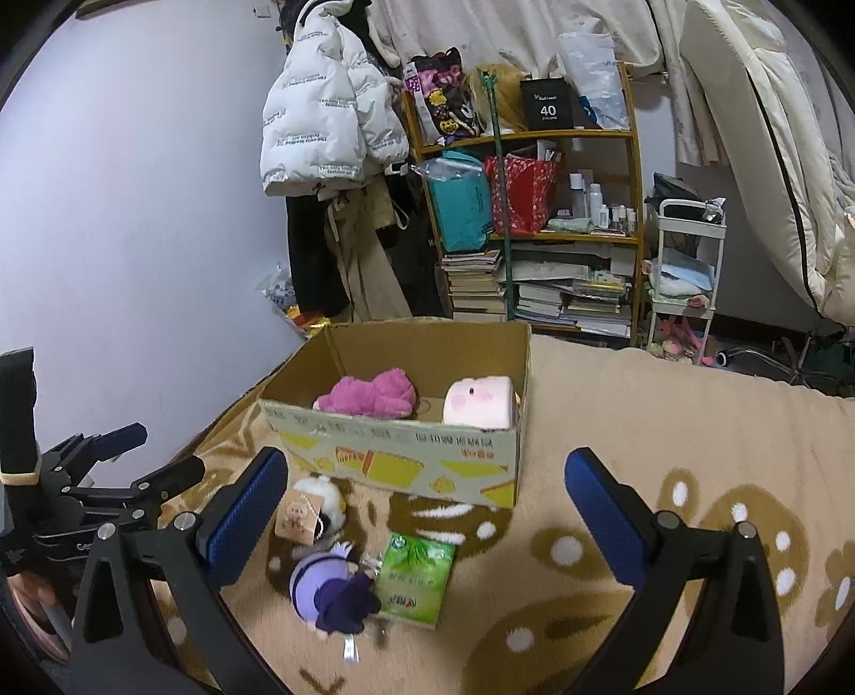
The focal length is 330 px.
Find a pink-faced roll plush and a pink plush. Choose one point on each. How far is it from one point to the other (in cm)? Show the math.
Pink-faced roll plush: pixel (479, 401), depth: about 24.3 cm
Pink plush: pixel (374, 396), depth: about 35.8 cm
Difference in the image plane: about 9.7 cm
Depth difference = 35.8 - 24.3 = 11.5 cm
Total distance = sqrt(difference in the image plane^2 + depth difference^2) = sqrt(9.7^2 + 11.5^2) = 15.0 cm
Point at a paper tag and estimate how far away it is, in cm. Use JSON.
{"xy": [316, 508], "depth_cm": 26.7}
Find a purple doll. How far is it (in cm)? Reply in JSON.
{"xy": [332, 588], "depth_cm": 18.2}
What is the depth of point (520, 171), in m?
0.838
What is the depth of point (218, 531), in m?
0.061
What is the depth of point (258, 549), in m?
0.271
